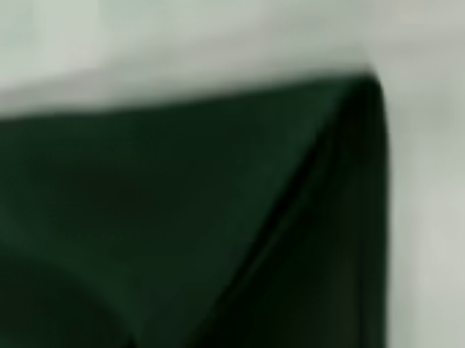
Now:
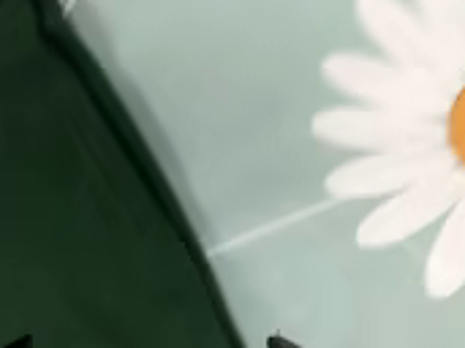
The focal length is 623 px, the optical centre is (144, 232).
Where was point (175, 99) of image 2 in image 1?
out of view
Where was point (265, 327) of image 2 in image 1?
out of view
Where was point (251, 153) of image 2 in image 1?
out of view
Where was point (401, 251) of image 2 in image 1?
out of view
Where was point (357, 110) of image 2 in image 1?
out of view
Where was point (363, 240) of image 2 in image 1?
out of view
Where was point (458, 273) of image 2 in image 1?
out of view
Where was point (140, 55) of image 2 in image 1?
out of view
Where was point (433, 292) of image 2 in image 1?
out of view
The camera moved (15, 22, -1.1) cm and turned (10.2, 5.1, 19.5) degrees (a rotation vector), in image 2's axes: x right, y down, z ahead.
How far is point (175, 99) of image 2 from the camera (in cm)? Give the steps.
Same point in image 1: out of view, so can't triangulate
Estimated depth ≈ 24.5 cm
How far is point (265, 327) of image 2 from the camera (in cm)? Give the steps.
Same point in image 1: out of view, so can't triangulate
Estimated depth ≈ 25.4 cm
